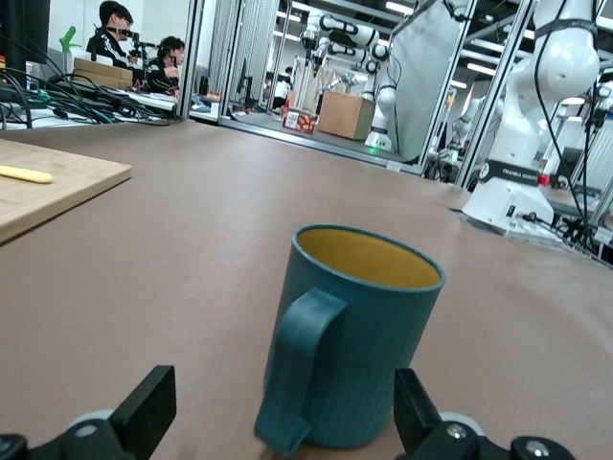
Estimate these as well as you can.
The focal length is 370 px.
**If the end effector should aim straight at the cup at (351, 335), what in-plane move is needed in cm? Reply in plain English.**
Needs 2.8 cm right and 2.0 cm up to point at the cup at (351, 335).

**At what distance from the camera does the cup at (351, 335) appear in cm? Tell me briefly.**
Looks like 15.7 cm.

